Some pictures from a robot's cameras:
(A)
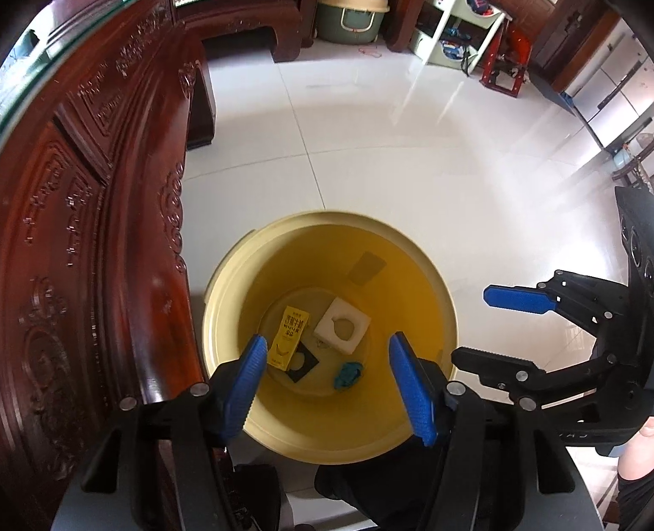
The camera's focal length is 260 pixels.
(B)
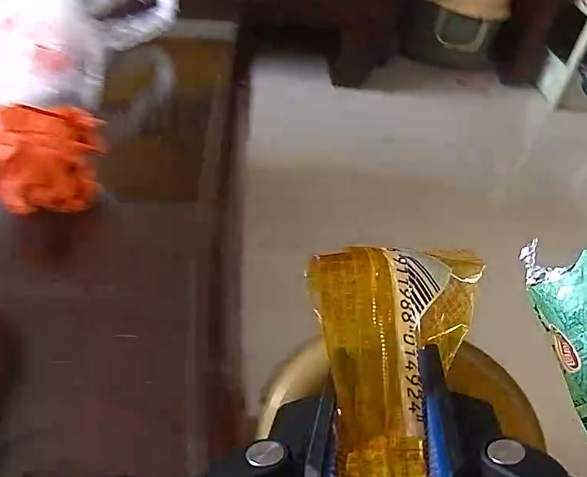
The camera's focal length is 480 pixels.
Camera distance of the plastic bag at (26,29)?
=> 21.3 cm
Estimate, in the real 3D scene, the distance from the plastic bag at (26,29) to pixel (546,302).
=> 28.3 cm
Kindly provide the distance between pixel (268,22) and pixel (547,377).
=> 99.1 cm
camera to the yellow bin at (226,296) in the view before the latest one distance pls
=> 26.7 cm
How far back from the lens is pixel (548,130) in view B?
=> 128.7 cm
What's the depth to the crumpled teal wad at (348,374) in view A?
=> 45.8 cm
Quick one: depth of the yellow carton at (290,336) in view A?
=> 46.2 cm
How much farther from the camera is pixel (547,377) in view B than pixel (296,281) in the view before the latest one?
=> 27.6 cm
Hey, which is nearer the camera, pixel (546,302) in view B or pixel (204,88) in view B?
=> pixel (546,302) in view B
